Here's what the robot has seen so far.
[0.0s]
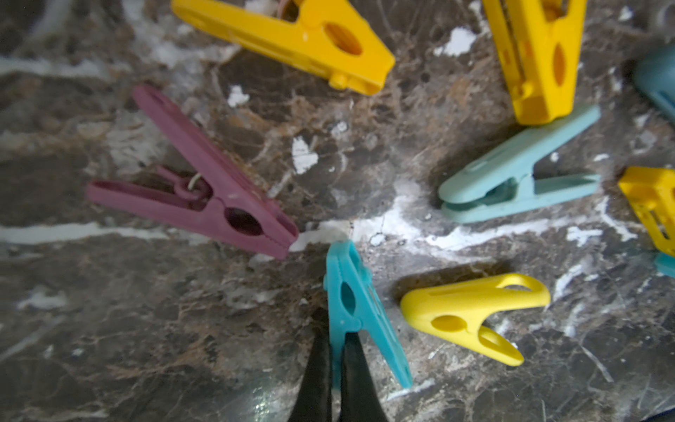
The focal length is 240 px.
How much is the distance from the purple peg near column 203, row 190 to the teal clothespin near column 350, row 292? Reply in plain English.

In the real scene, the purple peg near column 203, row 190 and the teal clothespin near column 350, row 292 are separated by 5.6 centimeters, point to point.

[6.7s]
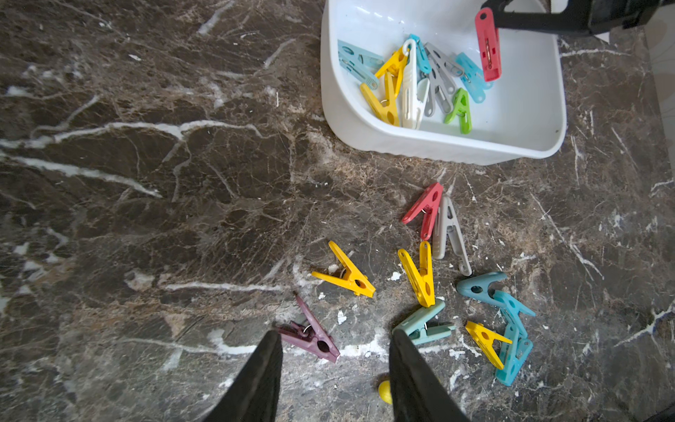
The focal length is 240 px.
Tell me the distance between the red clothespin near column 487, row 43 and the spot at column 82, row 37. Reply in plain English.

Going straight from the red clothespin near column 487, row 43 to the spot at column 82, row 37 covers 31.6 centimeters.

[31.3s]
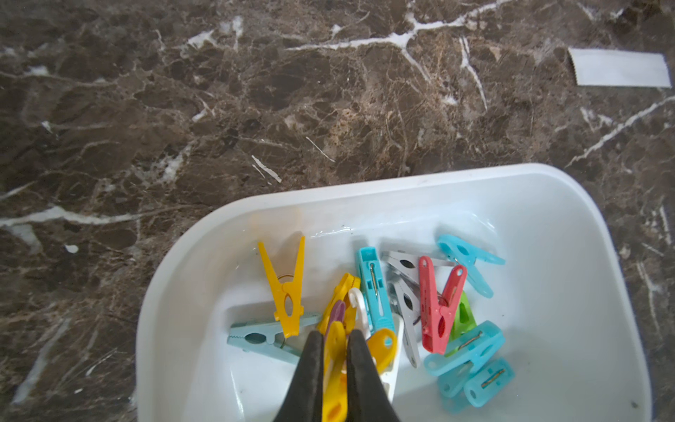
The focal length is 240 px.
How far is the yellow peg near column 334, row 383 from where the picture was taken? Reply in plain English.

The camera sees the yellow peg near column 334, row 383 at a depth of 9.3 centimeters.

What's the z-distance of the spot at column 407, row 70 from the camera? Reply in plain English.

The image puts the spot at column 407, row 70 at a depth of 20.6 centimeters.

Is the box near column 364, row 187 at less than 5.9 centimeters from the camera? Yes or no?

No.

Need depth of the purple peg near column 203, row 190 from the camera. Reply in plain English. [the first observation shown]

The purple peg near column 203, row 190 is at a depth of 7.0 centimeters.

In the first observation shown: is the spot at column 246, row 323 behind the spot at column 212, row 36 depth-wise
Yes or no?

Yes.

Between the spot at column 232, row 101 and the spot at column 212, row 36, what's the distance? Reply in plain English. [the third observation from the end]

As the crow flies, the spot at column 232, row 101 to the spot at column 212, row 36 is 1.6 centimeters.

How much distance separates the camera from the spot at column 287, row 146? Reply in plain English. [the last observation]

The estimated depth of the spot at column 287, row 146 from the camera is 17.2 centimeters.

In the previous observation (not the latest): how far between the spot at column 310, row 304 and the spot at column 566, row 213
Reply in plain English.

The distance separating the spot at column 310, row 304 and the spot at column 566, row 213 is roughly 36.6 centimeters.

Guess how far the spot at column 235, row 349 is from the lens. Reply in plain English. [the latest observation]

The camera sees the spot at column 235, row 349 at a depth of 14.4 centimeters.

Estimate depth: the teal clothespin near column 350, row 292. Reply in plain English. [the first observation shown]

The depth of the teal clothespin near column 350, row 292 is 8.2 centimeters.

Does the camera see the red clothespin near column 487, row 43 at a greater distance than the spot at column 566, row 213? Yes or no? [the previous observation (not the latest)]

No.

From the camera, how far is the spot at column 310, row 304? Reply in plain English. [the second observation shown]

The depth of the spot at column 310, row 304 is 19.5 centimeters.

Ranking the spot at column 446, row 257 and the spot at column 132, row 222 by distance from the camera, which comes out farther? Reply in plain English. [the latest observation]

Between the spot at column 446, row 257 and the spot at column 132, row 222, the one lying at greater depth is the spot at column 446, row 257.

